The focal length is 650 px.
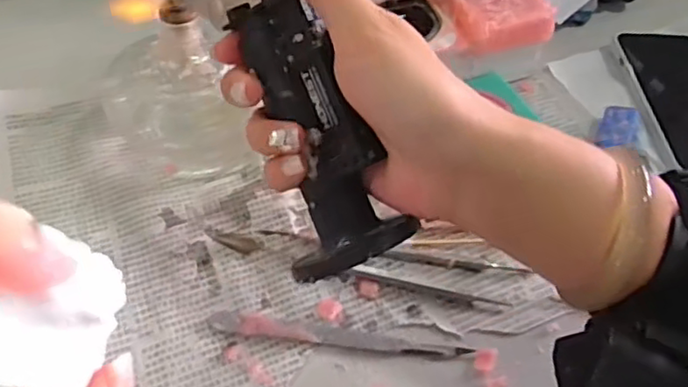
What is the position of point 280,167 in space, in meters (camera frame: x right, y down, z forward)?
(-0.027, -0.012, 0.282)

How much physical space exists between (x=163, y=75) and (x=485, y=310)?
0.716 feet

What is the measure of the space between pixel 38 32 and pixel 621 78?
0.428 metres

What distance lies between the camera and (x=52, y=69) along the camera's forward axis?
17.68 inches

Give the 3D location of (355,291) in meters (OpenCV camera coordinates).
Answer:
(0.007, 0.053, 0.361)

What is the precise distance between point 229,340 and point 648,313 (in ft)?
0.655

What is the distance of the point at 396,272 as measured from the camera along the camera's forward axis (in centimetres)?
36.9

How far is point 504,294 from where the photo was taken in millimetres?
367

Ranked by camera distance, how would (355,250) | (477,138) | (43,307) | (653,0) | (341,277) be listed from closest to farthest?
1. (43,307)
2. (477,138)
3. (355,250)
4. (341,277)
5. (653,0)

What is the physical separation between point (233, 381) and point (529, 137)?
186mm

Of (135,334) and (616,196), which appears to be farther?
(135,334)

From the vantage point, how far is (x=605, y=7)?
0.551 metres

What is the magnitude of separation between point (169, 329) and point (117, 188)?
9.9cm

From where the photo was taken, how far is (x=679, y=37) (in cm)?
49.6

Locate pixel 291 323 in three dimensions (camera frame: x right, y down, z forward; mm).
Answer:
(-26, 67, 348)

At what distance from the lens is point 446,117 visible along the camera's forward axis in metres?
0.243

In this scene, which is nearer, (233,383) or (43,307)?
(43,307)

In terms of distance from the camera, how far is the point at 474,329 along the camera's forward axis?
0.351 meters

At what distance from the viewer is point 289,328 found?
0.342 metres

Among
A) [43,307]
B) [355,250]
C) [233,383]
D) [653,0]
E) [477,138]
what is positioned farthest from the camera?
[653,0]

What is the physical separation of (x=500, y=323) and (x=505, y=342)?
11 millimetres

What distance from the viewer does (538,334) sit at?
1.149 ft

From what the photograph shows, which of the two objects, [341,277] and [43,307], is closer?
[43,307]
